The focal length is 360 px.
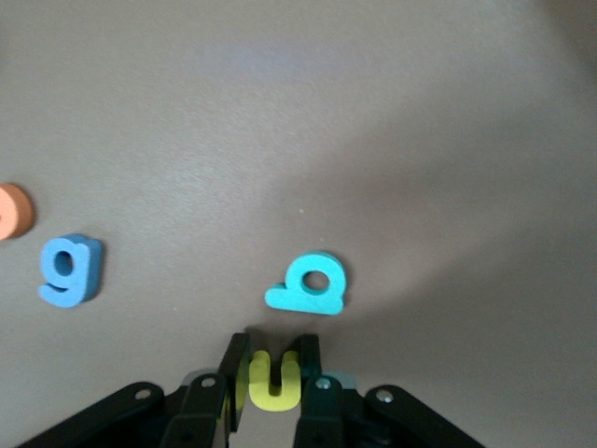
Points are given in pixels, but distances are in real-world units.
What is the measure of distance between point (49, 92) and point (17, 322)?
11.3cm

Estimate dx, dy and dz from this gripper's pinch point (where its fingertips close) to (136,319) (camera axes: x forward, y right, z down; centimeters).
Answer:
(0.5, -6.6, -1.5)

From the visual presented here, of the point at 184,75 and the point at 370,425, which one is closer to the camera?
the point at 370,425

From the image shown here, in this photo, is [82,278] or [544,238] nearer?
[544,238]

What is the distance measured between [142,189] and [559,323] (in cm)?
18.2

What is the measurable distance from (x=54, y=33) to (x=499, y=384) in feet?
0.788

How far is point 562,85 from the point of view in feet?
0.424

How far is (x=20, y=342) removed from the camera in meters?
0.180

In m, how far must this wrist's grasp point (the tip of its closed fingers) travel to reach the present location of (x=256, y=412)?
0.029

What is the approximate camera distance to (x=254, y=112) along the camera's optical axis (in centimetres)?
14.7

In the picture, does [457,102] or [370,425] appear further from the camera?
[457,102]

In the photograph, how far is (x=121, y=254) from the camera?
16.5 cm

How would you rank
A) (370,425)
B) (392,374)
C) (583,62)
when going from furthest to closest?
(392,374) → (583,62) → (370,425)

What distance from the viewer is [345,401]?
11.4 cm

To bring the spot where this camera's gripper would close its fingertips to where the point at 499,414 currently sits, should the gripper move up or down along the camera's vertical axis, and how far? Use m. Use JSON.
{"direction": "down", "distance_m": 0.020}

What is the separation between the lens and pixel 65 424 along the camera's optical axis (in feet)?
0.312

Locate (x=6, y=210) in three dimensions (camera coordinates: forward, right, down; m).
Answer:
(0.161, -0.132, -0.007)

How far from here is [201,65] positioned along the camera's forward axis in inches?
5.78

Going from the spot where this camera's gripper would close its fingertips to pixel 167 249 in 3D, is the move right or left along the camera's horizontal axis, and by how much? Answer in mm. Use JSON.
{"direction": "left", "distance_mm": 49}

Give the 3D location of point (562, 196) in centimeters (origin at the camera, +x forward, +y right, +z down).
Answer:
(13.5, 9.9, -1.1)

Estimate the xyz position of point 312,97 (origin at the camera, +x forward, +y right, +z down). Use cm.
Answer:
(14.2, 0.4, -5.1)

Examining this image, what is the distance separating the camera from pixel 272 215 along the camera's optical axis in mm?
152

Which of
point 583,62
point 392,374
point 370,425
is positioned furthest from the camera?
point 392,374

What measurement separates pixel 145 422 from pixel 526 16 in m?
0.183

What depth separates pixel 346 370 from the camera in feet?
0.517

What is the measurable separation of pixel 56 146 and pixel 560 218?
8.39 inches

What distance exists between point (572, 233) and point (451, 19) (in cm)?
9.2
